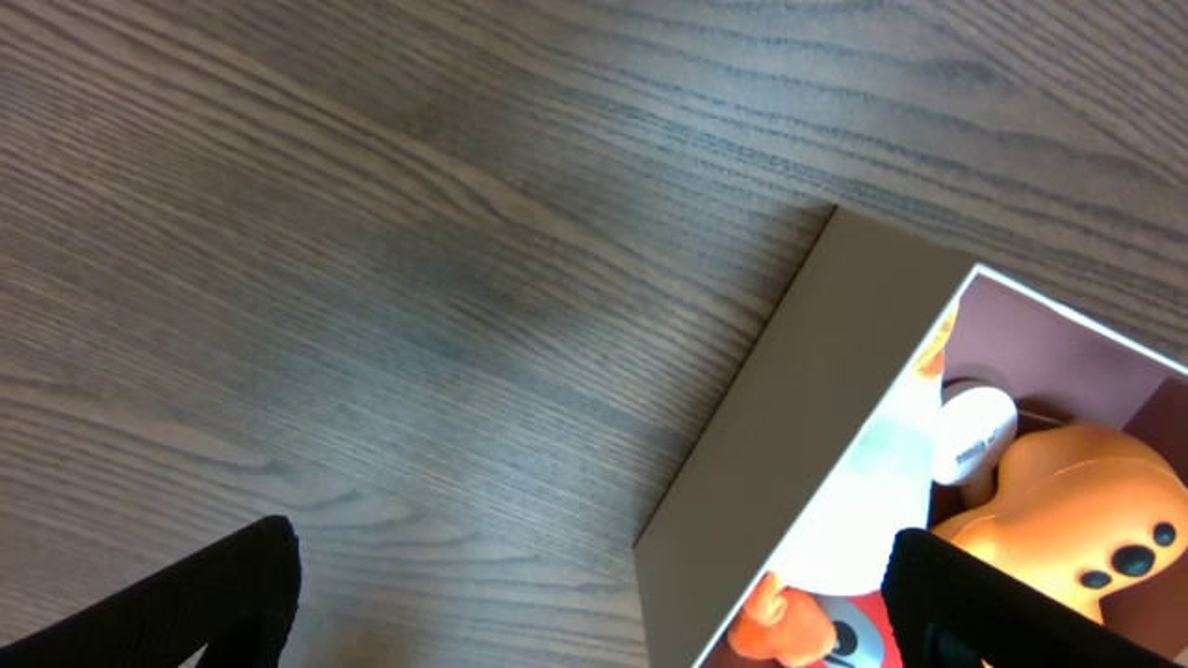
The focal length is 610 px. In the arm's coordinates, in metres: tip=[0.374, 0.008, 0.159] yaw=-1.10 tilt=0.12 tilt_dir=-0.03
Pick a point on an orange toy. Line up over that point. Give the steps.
Orange toy: pixel (1079, 529)
Spot straight below the gripper: (572, 278)
Offset right in the image ≈ 0.195 m
Offset up in the image ≈ -0.082 m
Image right, in the arm's axes = (cos(yaw), sin(yaw)) = (cos(-1.10), sin(-1.10)) = (0.454, -0.891)
Image up, in the arm's axes = (-sin(yaw), cos(yaw)) = (0.891, 0.454)
Move = offset right × image right + offset up × image up = 0.195 × (0.454, -0.891) + (-0.082) × (0.891, 0.454) = (0.015, -0.211) m
New position = tip + move = (0.374, 0.008) + (0.015, -0.211) = (0.389, -0.203) m
Length of the move = √(0.015² + (-0.211)²) = 0.212 m
Lined up to begin with (within 0.02 m)? 0.212 ≥ 0.02, so no
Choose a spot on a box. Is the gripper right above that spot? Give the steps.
Box: pixel (880, 284)
Spot straight below the gripper: (572, 278)
Offset right in the image ≈ 0.099 m
Offset up in the image ≈ 0.014 m
Image right, in the arm's axes = (cos(yaw), sin(yaw)) = (cos(-1.10), sin(-1.10)) = (0.454, -0.891)
Image up, in the arm's axes = (-sin(yaw), cos(yaw)) = (0.891, 0.454)
Move = offset right × image right + offset up × image up = 0.099 × (0.454, -0.891) + 0.014 × (0.891, 0.454) = (0.057, -0.082) m
New position = tip + move = (0.374, 0.008) + (0.057, -0.082) = (0.431, -0.074) m
Length of the move = √(0.057² + (-0.082)²) = 0.100 m
Lined up (within 0.02 m)? 0.100 ≥ 0.02, so no
